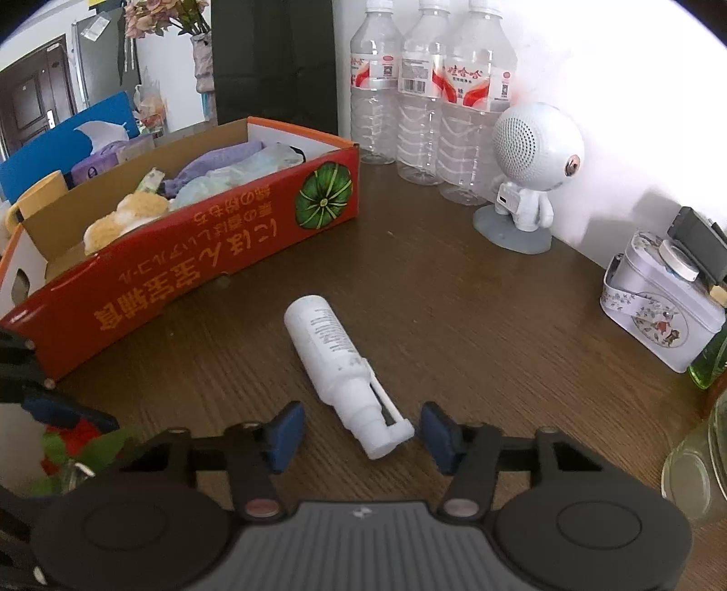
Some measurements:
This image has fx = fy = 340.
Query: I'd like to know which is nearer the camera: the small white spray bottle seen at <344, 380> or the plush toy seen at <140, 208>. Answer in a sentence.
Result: The small white spray bottle is nearer.
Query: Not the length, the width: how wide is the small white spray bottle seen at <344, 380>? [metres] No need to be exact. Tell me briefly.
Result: The small white spray bottle seen at <344, 380>: about 0.03 meters.
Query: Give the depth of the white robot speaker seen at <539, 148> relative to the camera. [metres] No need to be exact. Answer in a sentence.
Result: The white robot speaker seen at <539, 148> sits about 0.21 meters away.
